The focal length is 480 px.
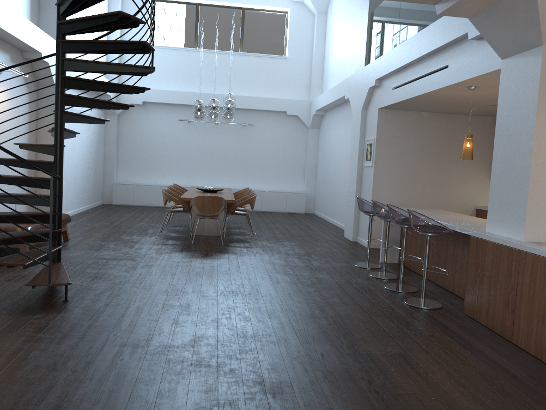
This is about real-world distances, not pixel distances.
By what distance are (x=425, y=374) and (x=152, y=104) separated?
12344 millimetres

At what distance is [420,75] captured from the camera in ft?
22.4

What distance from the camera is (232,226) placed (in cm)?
1062

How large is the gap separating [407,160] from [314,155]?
5917 millimetres

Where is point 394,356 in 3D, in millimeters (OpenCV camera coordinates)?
(928, 1156, 3688)

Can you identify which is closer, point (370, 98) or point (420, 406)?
point (420, 406)

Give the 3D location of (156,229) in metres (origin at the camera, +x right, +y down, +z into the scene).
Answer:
(-2.31, 0.48, 9.55)

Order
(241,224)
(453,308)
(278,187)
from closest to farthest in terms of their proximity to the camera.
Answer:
1. (453,308)
2. (241,224)
3. (278,187)

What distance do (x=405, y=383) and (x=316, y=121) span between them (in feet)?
37.9

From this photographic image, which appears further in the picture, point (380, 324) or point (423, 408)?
point (380, 324)

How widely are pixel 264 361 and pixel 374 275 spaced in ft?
10.8

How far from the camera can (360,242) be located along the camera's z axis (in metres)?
9.20

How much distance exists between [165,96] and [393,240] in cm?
886

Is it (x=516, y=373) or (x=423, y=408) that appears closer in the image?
(x=423, y=408)

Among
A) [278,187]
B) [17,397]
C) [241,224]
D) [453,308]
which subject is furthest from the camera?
[278,187]

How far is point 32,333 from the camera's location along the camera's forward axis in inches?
147

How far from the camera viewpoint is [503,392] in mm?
3188

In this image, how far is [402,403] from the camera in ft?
9.71

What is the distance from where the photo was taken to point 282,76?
14452mm

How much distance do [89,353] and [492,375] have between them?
287 cm

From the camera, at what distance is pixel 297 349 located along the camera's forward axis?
373 centimetres

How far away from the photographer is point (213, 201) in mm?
8095

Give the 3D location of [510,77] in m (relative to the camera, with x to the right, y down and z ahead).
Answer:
(2.23, -1.20, 4.53)
